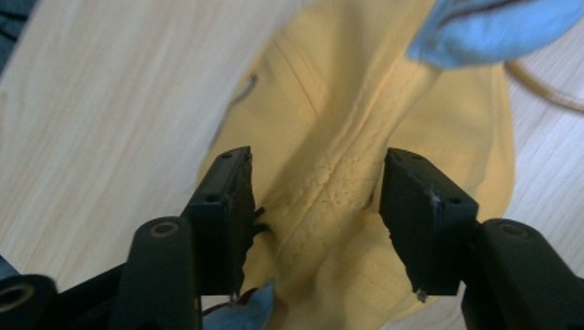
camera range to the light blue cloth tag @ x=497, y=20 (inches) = 4
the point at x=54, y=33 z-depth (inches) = 10
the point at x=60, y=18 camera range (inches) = 10
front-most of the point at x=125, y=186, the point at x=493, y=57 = point at x=493, y=57
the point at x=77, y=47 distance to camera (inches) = 10
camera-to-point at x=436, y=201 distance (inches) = 3
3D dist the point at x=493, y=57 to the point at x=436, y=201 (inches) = 2
